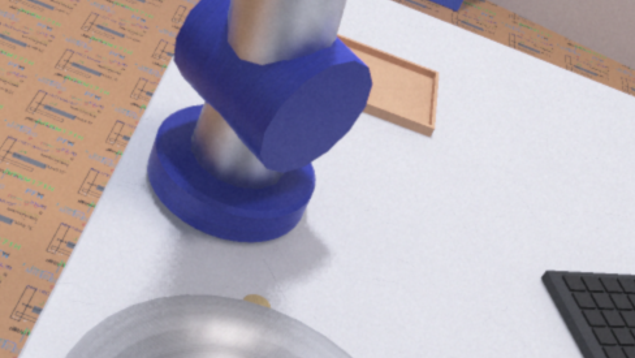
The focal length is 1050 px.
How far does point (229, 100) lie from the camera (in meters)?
0.75

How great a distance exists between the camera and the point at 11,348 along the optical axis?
5.210 feet

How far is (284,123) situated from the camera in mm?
738

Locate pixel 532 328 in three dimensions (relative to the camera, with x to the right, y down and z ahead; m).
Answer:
(0.174, 0.122, 0.863)

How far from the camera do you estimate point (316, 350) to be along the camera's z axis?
2.399ft

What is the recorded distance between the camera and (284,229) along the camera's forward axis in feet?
2.71

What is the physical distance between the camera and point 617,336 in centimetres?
86.7

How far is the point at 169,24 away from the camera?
242.1cm

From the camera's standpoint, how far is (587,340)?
0.86 meters

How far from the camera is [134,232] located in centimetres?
78.2
